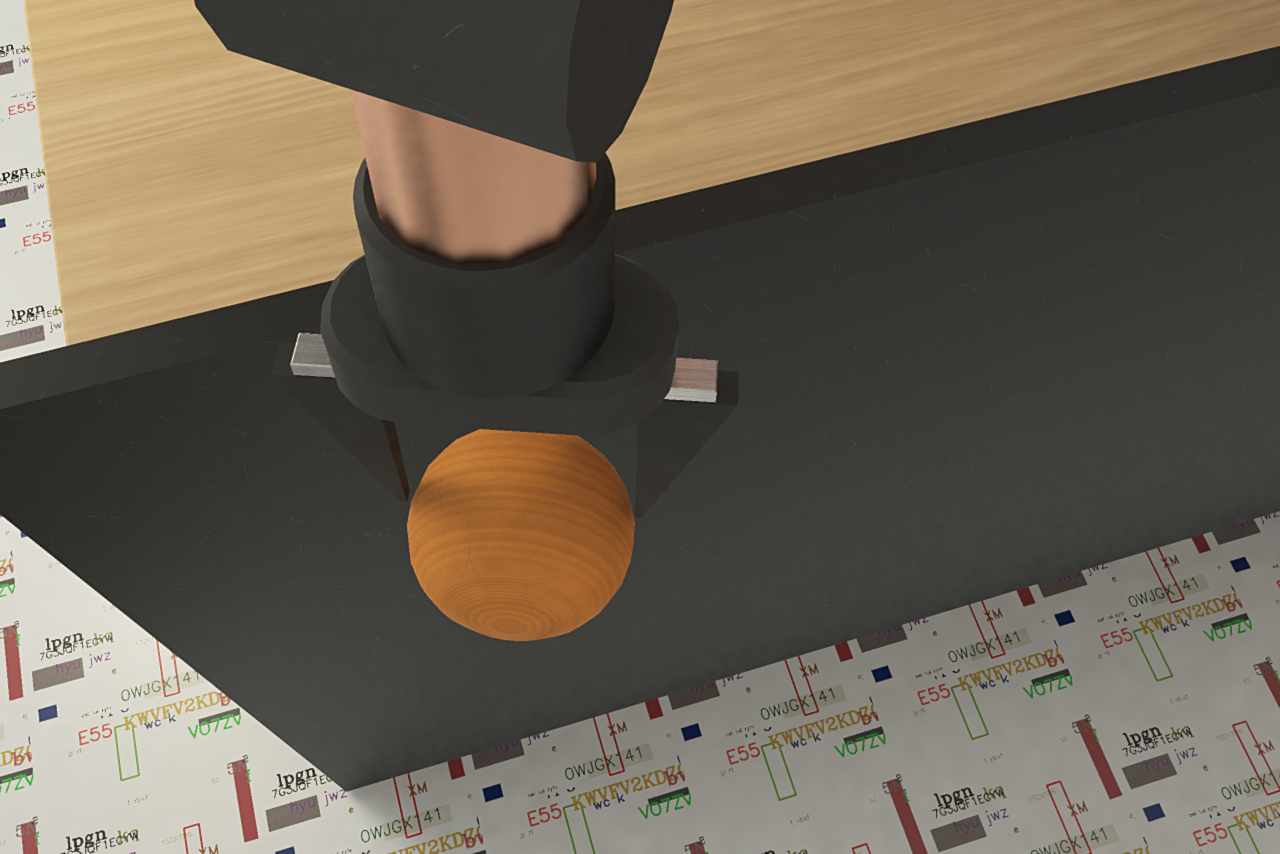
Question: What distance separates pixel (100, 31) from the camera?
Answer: About 74.3 centimeters.

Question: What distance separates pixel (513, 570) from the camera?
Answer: About 41.9 centimeters.

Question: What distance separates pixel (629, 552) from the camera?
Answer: About 45.0 centimeters.

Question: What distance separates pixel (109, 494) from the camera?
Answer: About 54.6 centimeters.

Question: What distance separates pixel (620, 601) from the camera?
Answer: About 90.5 centimeters.

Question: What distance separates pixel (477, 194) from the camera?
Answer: About 28.1 centimeters.

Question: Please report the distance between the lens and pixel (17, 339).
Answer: About 138.4 centimeters.

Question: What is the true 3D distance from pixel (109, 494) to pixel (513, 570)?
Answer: About 22.7 centimeters.

